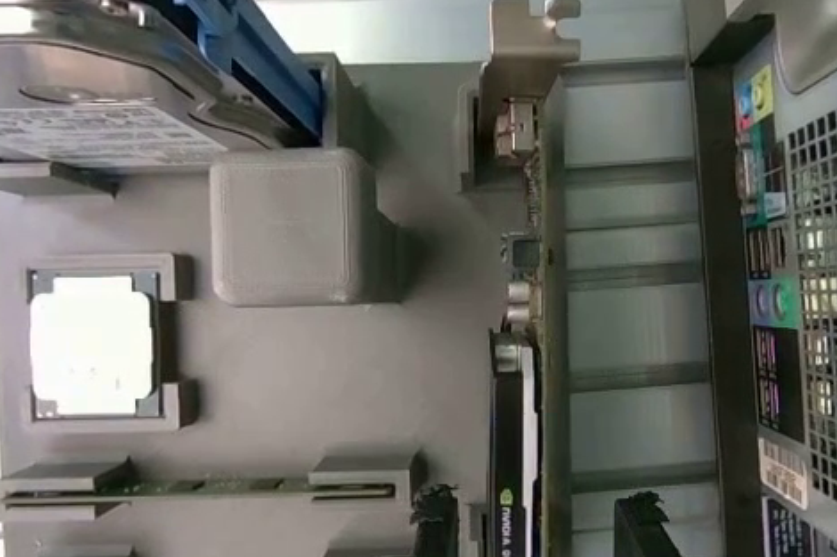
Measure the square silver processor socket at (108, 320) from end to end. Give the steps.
Real span ≈ 6.4 cm
Edge pixels: (107, 256), (111, 430)
Apparent span = √((111 - 107)² + (430 - 256)²) = 174 px
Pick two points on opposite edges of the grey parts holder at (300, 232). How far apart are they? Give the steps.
Real span ≈ 2.8 cm
Edge pixels: (301, 150), (308, 305)
Apparent span = √((308 - 301)² + (305 - 150)²) = 155 px
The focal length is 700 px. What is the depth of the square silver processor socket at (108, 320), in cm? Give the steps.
Distance from the camera = focal length · real span / apparent span = 700 · 6.4 / 174 = 25.7 cm
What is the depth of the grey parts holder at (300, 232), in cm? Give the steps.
Distance from the camera = focal length · real span / apparent span = 700 · 2.8 / 155 = 12.6 cm
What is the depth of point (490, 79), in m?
0.17
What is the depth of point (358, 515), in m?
0.27
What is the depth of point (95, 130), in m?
0.19
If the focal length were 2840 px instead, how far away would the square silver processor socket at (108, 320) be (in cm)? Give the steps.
Distance from the camera = focal length · real span / apparent span = 2840 · 6.4 / 174 = 104.5 cm
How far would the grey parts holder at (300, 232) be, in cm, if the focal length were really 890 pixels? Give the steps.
Distance from the camera = focal length · real span / apparent span = 890 · 2.8 / 155 = 16.1 cm
